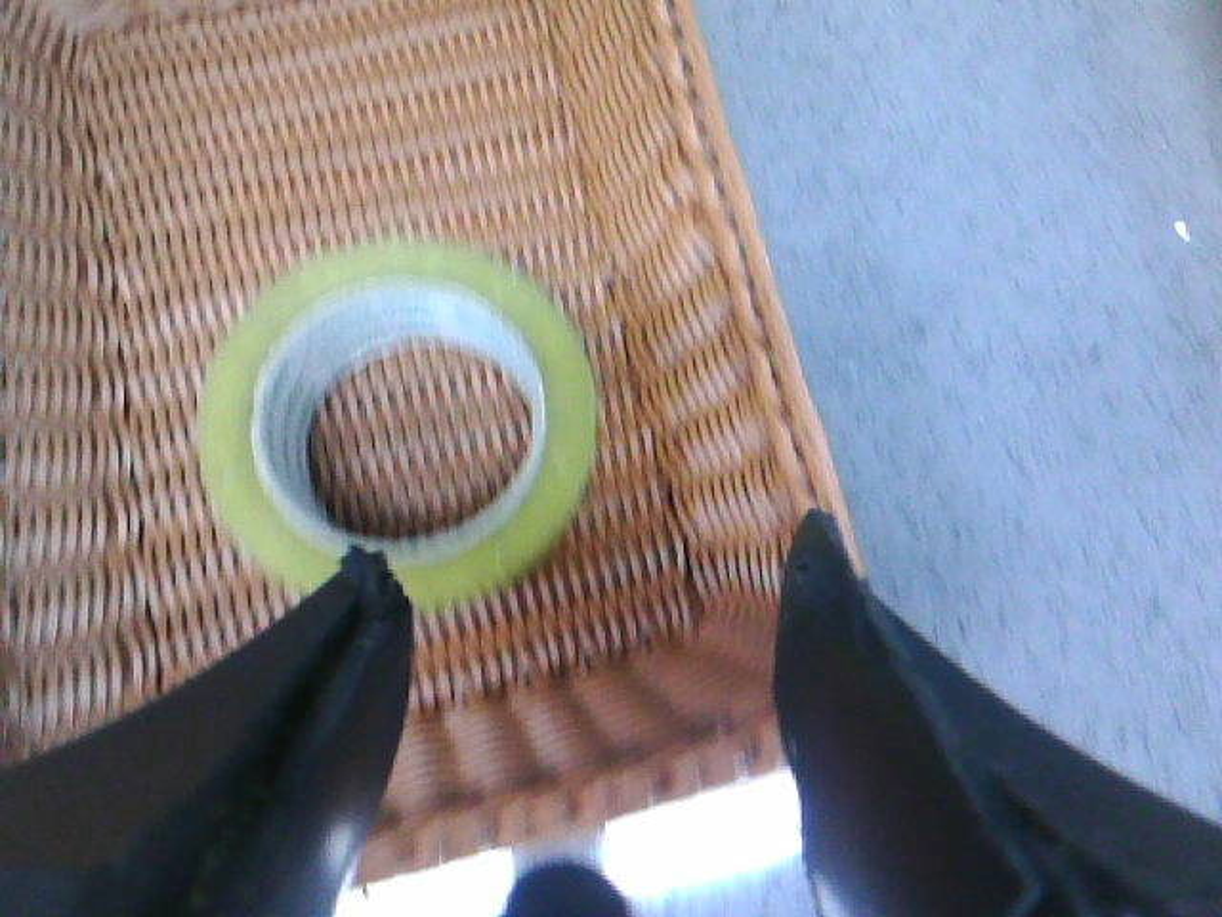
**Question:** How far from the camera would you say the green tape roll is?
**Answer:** 0.274 meters

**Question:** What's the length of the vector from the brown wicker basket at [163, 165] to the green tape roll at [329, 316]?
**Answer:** 0.119 meters

